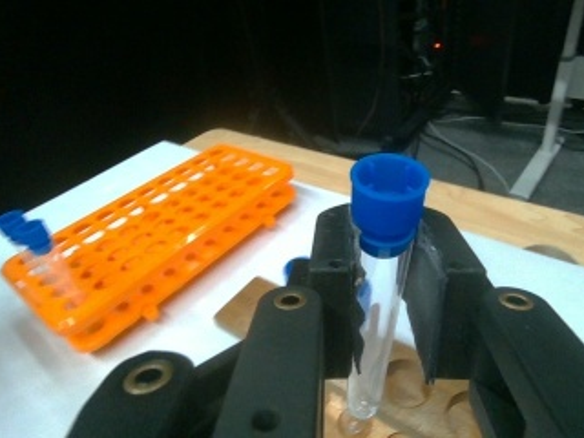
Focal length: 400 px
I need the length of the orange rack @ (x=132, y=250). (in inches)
9.2 in.

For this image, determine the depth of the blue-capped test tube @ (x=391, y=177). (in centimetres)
8.4 cm.

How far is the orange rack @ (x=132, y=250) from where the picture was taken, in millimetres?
324 mm.

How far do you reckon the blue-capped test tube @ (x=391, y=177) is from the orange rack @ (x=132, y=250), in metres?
0.303 m.

